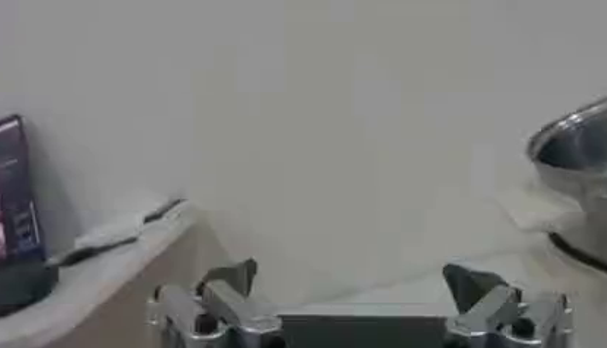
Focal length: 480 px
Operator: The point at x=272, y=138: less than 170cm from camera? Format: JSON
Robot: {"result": true}
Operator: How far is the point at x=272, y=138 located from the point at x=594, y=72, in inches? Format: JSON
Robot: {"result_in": 18.4}
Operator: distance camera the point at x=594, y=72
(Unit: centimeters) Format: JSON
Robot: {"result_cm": 62.5}
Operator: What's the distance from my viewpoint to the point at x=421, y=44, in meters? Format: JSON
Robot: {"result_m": 0.672}
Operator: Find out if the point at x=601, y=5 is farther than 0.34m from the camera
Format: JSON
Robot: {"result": true}
